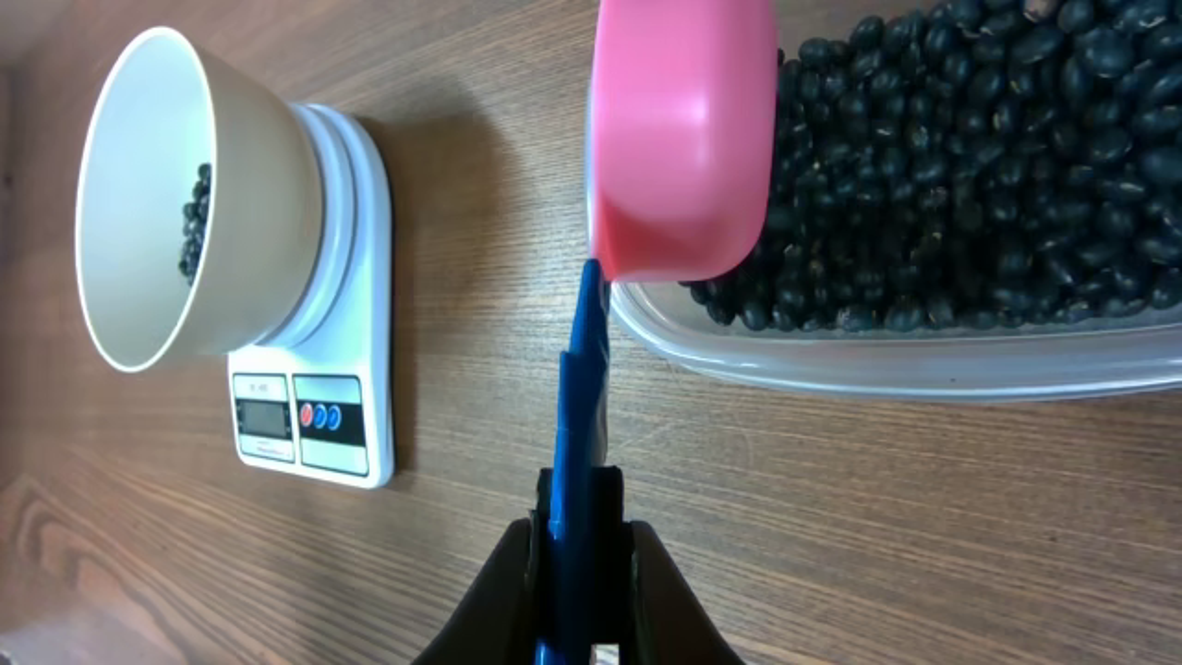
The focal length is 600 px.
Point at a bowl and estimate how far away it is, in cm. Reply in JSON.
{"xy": [187, 113], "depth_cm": 33.7}
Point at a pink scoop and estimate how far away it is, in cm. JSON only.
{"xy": [684, 76], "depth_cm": 11.6}
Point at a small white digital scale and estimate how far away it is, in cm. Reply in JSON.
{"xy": [309, 377], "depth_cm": 34.2}
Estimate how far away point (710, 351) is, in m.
0.156
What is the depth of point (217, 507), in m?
0.449
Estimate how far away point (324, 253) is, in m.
0.306
